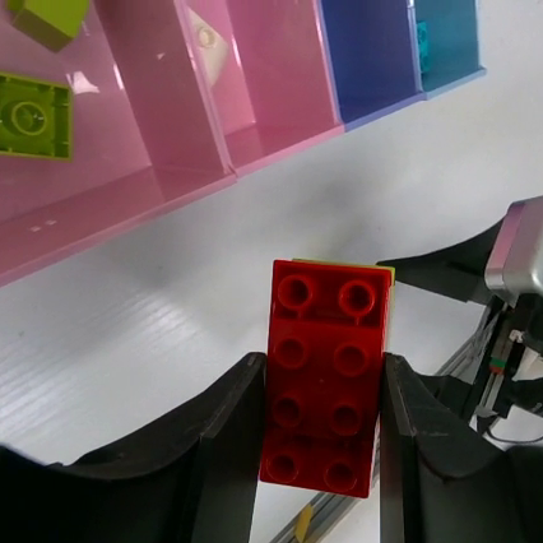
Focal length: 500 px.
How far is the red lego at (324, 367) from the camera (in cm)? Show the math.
Actual size: about 6.2 cm
Endpoints: (315, 490), (333, 264)
Apparent size = sqrt((333 - 315)^2 + (490 - 264)^2) = 227 px
Depth = focal length * actual size / apparent size = 500 * 6.2 / 227 = 13.7 cm
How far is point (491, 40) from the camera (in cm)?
47.7
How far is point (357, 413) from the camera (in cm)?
13.1
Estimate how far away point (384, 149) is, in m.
0.405
